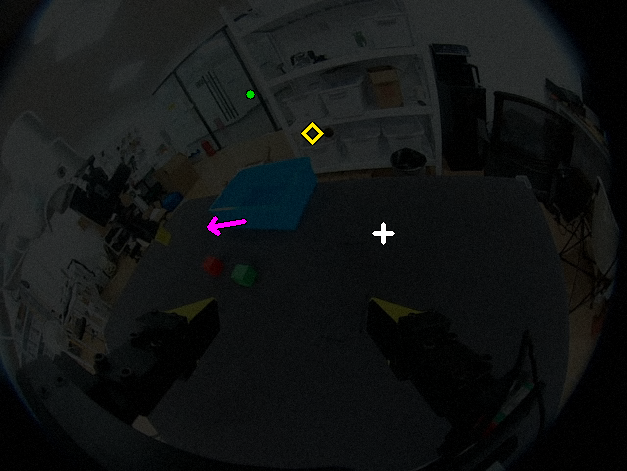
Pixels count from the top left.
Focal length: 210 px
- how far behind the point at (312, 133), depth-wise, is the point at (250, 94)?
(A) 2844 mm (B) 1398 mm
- B
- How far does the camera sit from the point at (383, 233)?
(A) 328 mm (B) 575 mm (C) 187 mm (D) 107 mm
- A
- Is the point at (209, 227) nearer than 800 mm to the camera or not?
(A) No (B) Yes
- B
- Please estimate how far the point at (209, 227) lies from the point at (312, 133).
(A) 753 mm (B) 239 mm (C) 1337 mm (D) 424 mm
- C
